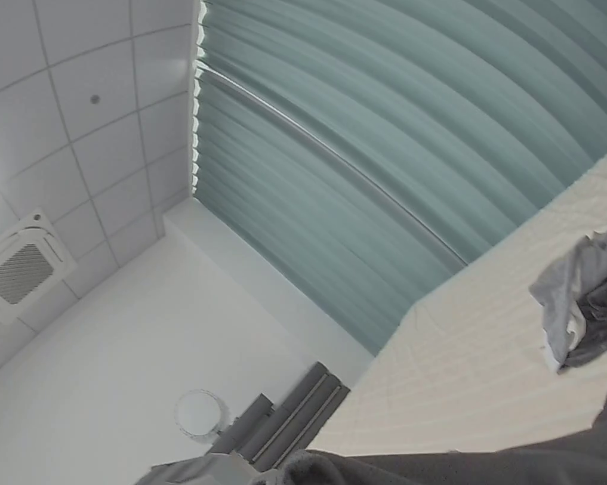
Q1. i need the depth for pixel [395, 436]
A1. Roughly 786 mm.

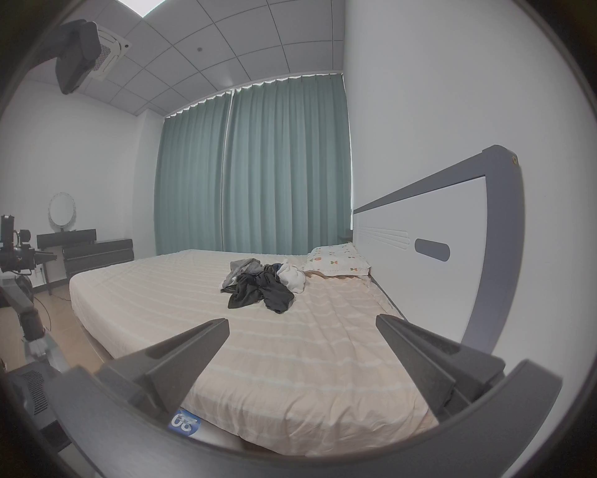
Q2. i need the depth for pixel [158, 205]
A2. Roughly 2346 mm.

